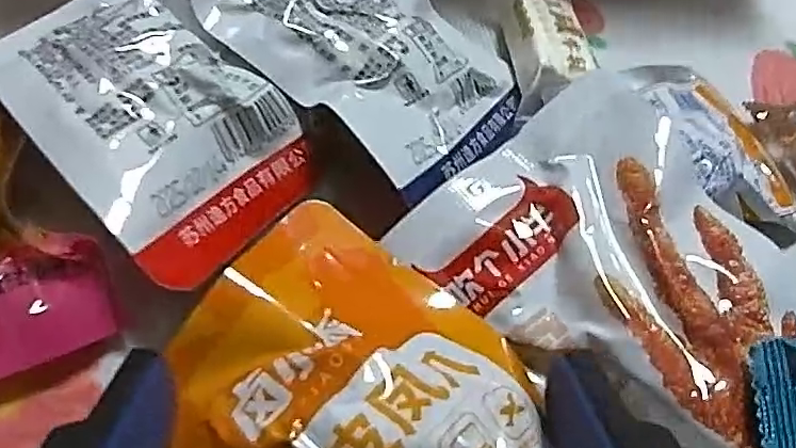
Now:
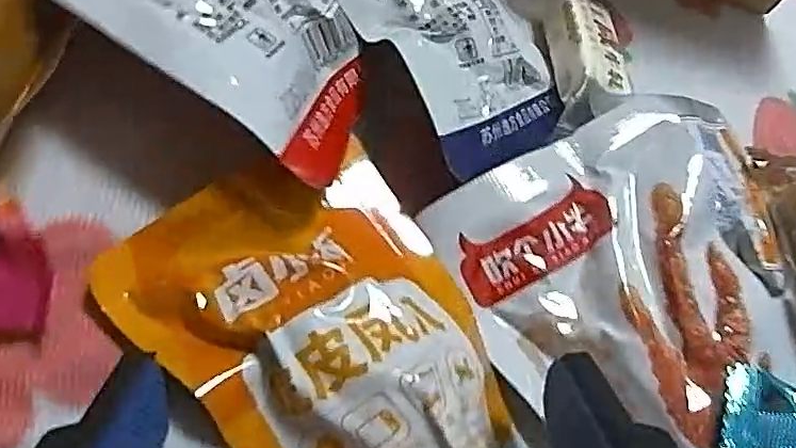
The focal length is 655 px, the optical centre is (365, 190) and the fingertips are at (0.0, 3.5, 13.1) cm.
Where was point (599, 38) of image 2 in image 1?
[555, 28]
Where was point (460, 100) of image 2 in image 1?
[413, 143]
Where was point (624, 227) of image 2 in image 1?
[592, 216]
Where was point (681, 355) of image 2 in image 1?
[683, 338]
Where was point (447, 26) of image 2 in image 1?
[381, 68]
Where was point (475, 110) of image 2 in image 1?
[430, 148]
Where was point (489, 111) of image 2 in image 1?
[446, 143]
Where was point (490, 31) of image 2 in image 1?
[428, 57]
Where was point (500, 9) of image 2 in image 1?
[441, 28]
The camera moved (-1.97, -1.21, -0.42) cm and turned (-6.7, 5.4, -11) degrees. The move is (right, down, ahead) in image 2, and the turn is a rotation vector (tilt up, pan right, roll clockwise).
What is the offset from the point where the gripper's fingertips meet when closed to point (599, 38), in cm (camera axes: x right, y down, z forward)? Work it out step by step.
Same point in image 1: (555, 28)
Lens distortion: noticeable, but triangulation still works here
Corrected for the turn = (555, 28) rotated by (6.7, -5.4, 11) degrees = (530, -16)
Shift in x = 530 - 599 = -69 px
Pixels from centre = 530 - 365 = 165 px
Depth = (focal length × move right - pixels from centre × move ahead) / shift = (655 × (-1.97) - 165 × (-0.42)) / (-69) = (-1290.35 - (-69.3)) / (-69) = -1221.05 / (-69) = 17.7 cm
Right of the camera ≈ 6.8 cm
Down from the camera ≈ -4.4 cm
From the fingertips = (right, down, depth) - fingertips = (6.8, -4.4, 17.7) - (0.0, 3.5, 13.1) = (6.8, -7.9, 4.6) cm
Between the fingers? no
